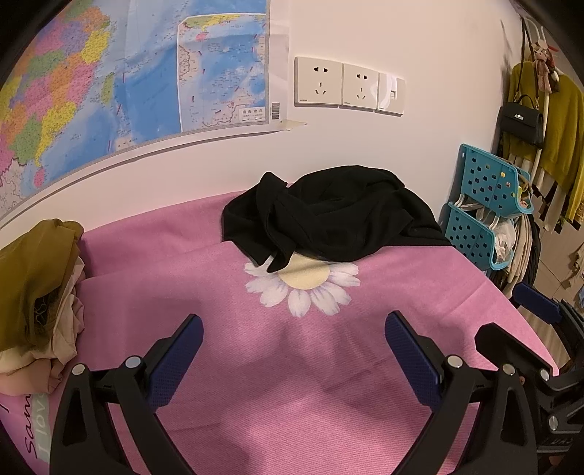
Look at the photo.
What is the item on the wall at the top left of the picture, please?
A colourful map
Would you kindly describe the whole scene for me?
A pink sheet with a daisy print covers what looks like a bed, with a crumpled black garment lying near the wall. A map and white wall sockets are on the wall behind it, folded fabric sits at the left, and clothes and baskets hang at the right. Black gripper parts are visible along the bottom and right edges.
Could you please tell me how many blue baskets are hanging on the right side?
Two blue baskets
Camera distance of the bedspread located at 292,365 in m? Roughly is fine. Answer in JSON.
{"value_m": 0.17}
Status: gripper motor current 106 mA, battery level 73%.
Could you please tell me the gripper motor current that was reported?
The reported gripper motor current is 106 mA.
